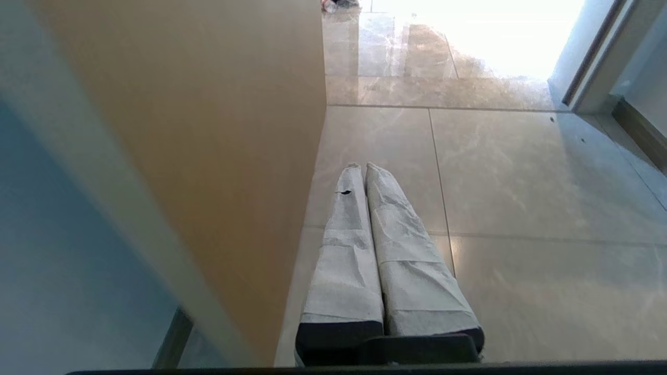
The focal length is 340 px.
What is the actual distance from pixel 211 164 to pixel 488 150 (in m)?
1.021

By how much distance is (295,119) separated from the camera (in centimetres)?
80.3

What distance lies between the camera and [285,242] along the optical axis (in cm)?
74.2

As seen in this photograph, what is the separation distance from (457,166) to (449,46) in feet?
3.107

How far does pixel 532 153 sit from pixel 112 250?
1.198m

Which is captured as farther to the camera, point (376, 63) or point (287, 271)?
point (376, 63)

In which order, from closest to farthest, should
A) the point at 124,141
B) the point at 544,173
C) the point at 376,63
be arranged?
the point at 124,141 → the point at 544,173 → the point at 376,63

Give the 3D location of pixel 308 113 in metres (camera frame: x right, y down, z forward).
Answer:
(-0.073, -0.224, 0.960)

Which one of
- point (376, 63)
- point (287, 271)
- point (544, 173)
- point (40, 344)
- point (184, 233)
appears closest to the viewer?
point (184, 233)

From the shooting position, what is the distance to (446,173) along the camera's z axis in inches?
42.60

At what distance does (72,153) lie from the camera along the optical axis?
0.243 m

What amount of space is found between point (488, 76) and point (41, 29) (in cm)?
162.5

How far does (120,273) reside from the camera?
545 millimetres

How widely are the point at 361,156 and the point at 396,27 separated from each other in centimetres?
115.7

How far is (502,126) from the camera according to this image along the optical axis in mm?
1240

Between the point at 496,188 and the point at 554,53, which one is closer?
the point at 496,188

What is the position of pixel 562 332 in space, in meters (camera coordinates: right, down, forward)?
(0.491, 0.300, 0.725)

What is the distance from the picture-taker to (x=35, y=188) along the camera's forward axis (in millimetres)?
398

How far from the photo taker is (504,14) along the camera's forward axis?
2.013m

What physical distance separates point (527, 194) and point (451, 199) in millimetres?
229

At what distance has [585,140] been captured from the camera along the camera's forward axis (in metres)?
1.171

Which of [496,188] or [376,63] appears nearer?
[496,188]

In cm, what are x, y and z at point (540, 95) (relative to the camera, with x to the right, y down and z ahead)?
(84.6, -39.9, 138.4)
